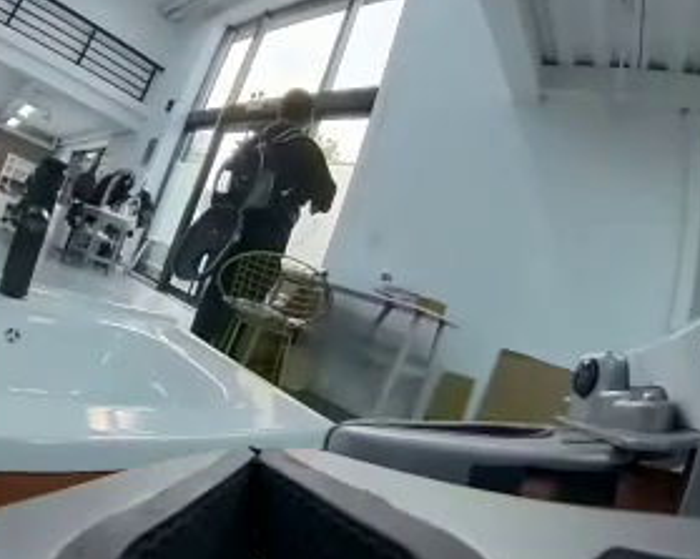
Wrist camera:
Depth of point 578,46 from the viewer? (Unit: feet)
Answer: The depth is 6.9 ft.
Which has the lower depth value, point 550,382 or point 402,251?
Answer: Point 550,382, I think.
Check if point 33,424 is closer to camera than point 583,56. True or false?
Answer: True.
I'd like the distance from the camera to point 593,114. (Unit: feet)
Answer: About 7.3 ft from the camera.
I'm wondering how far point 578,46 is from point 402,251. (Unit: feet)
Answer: Estimated: 5.9 ft.
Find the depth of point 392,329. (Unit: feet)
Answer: Maybe 7.8 ft.
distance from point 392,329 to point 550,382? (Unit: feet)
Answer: Approximately 3.1 ft.
